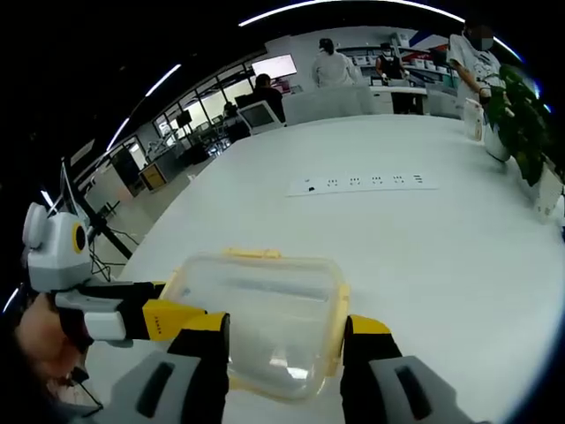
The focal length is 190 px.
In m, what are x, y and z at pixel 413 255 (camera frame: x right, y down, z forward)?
(0.156, 0.036, 0.182)

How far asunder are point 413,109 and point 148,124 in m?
7.343

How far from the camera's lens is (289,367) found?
0.130 m

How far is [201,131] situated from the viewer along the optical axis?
449.2 cm

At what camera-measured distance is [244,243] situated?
29.4 centimetres

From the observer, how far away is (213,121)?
4590 millimetres

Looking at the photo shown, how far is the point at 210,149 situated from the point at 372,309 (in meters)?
5.188

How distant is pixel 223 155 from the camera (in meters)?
0.785

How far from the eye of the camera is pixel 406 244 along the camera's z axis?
19.7 cm

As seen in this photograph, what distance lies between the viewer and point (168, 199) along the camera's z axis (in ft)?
10.263

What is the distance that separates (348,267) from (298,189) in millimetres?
201

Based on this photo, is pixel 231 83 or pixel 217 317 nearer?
pixel 217 317

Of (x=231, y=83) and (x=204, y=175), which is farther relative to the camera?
(x=231, y=83)

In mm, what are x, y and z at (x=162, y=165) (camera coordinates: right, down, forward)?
(-3111, -1561, 3888)

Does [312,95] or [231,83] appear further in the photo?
[231,83]

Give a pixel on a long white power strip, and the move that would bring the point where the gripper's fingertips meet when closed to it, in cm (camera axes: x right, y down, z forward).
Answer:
(361, 182), offset (13.3, -13.6, 18.9)

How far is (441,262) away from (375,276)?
90 millimetres

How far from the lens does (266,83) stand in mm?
1711
